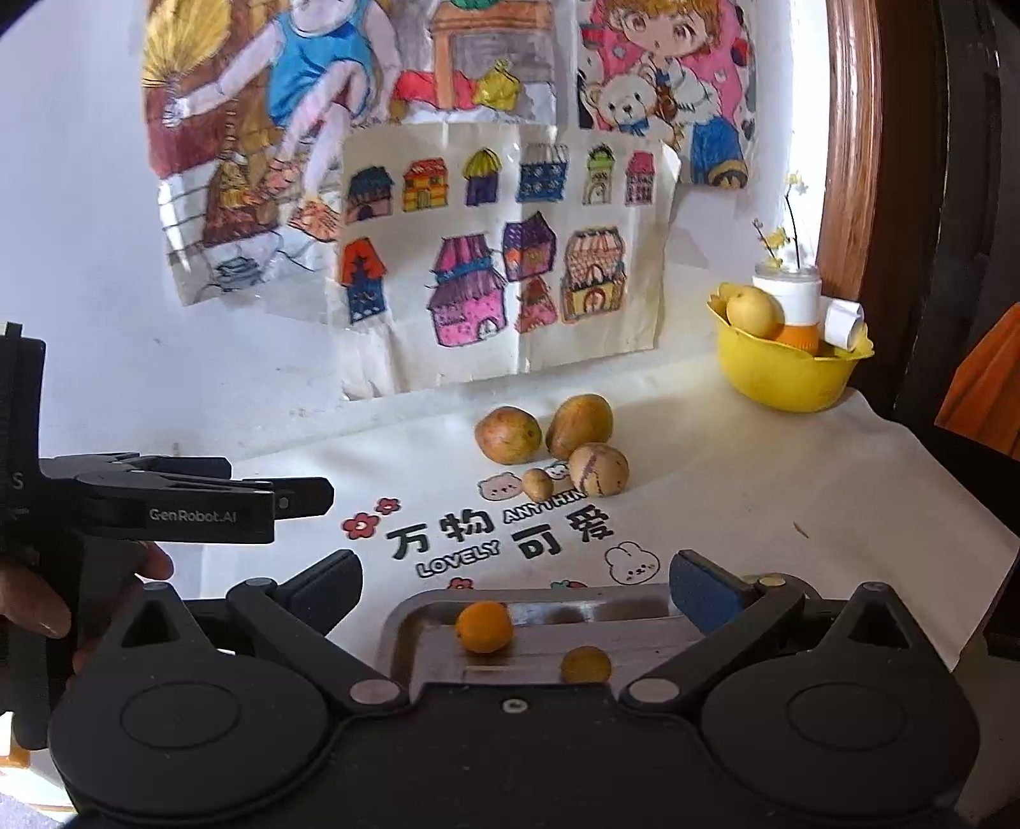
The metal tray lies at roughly 29.8 centimeters from the camera.
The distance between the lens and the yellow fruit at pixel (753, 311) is 42.9 centimeters.
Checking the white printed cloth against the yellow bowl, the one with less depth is the white printed cloth.
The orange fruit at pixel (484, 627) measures 3.5 centimeters across.
